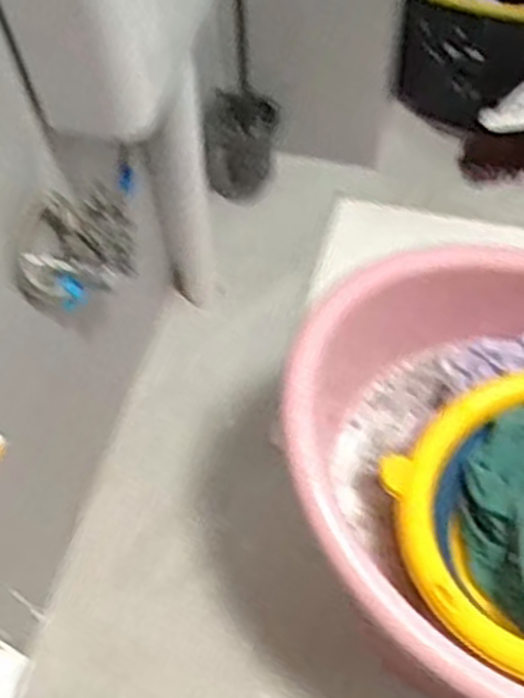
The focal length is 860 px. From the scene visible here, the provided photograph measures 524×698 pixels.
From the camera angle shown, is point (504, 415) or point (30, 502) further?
point (30, 502)

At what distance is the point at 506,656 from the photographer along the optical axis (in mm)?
711

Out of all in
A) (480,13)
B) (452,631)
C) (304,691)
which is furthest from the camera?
(480,13)

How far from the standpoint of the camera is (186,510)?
1.088 metres

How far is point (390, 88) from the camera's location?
1.294m

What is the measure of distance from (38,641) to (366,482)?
42.6cm

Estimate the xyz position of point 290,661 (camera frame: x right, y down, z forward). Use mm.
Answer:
(32, 364, 1023)

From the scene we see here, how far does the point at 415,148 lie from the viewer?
134.5 cm

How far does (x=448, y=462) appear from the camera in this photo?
832mm

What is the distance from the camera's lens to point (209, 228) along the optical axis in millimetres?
1209

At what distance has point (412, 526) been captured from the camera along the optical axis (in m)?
0.796

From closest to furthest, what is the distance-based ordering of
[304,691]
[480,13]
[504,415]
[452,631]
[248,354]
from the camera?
1. [452,631]
2. [504,415]
3. [304,691]
4. [480,13]
5. [248,354]

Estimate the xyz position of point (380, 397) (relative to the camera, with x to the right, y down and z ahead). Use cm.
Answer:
(12.6, 5.2, 93.5)

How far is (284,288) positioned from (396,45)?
385 millimetres

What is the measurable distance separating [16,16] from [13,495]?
1.872ft

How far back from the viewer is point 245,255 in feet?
4.115

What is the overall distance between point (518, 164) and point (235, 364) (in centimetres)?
52.7

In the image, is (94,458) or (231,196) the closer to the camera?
(94,458)

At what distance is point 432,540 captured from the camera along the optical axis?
0.787 m

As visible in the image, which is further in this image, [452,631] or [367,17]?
[367,17]

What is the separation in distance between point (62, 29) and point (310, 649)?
0.740 m

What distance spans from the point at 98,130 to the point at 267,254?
53.2cm

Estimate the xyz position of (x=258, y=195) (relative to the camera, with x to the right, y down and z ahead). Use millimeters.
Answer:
(-6, -234, 1297)
